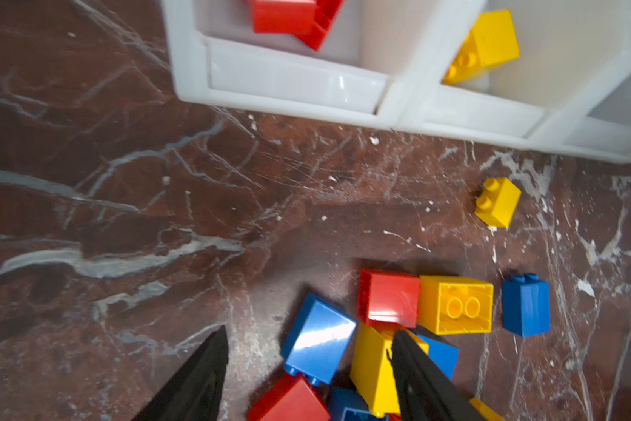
Prompt: Where does the yellow lego at column 490, row 48 sit relative to the end effector, in its frame, along all three axes?
Response: 125 millimeters to the right, 96 millimeters up and 134 millimeters forward

Prompt: Compared with the jaws, is the yellow brick at column 457, row 299 on the left or the right?
Response: Right

Prompt: What distance along the pointing axis separates the jaws from the yellow brick at column 457, row 299?
Response: Approx. 68 millimeters

Prompt: Fingertips: closer than 200 millimeters to the red lego at column 291, row 406? (yes/no)
Response: Yes

Prompt: depth from camera for the blue lego at column 321, row 331
Response: Approx. 156 millimeters

Prompt: Lateral offset, tool tip to the blue lego at column 321, row 331?
Response: 9 millimeters to the right

